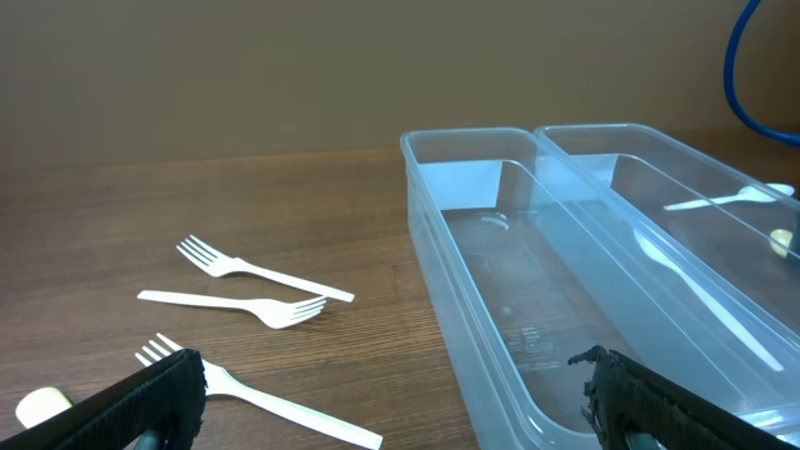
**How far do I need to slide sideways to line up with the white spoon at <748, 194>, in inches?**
10.9 to the right

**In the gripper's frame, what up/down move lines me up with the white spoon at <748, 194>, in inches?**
1.8 down

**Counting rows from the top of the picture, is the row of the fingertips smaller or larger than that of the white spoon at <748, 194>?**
larger

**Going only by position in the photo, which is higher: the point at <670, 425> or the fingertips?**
the fingertips

